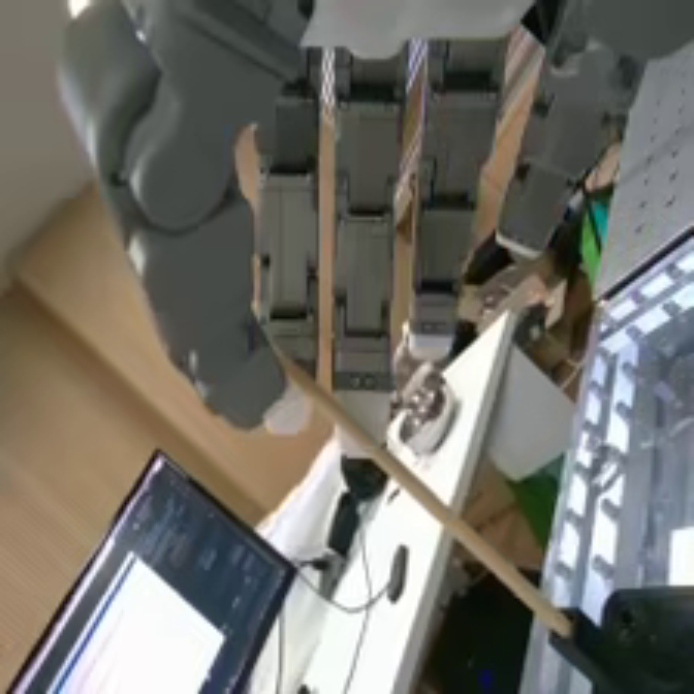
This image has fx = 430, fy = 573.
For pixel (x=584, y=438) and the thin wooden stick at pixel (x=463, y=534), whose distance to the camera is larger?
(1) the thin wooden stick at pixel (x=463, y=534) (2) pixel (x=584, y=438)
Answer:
2
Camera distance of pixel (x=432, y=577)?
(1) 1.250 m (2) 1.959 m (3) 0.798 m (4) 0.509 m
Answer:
4
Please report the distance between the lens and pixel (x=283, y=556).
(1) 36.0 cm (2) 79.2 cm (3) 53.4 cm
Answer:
2
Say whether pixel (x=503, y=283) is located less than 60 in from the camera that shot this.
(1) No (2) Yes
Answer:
1
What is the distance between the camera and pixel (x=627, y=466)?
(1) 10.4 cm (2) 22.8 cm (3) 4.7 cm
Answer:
2
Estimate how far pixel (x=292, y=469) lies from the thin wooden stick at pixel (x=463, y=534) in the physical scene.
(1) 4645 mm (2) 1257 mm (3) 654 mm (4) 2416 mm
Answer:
4
